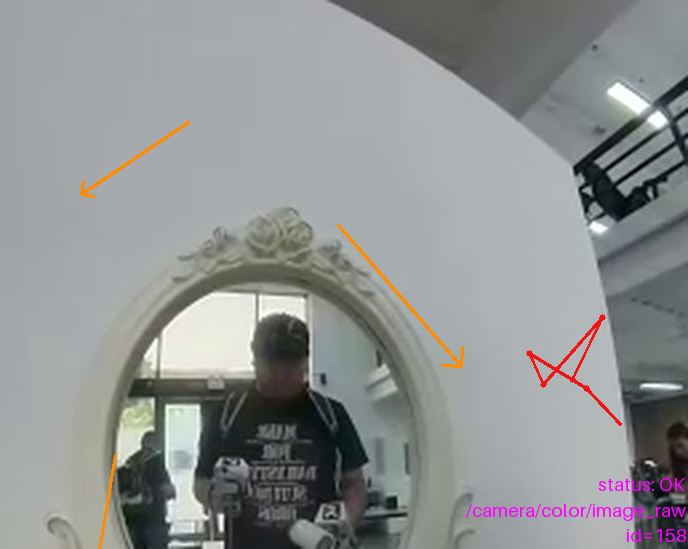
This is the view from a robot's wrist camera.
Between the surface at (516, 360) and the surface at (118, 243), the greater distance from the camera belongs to the surface at (516, 360).
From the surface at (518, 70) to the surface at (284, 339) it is 530.4 cm.
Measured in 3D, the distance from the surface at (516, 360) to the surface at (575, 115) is 602.7 cm.
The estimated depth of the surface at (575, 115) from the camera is 540.8 cm.
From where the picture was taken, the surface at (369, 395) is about 62.1 cm away.
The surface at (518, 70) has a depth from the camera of 471.3 cm.
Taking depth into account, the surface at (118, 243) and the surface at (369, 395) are 44.9 cm apart.
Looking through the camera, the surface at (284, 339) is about 62.2 cm away.
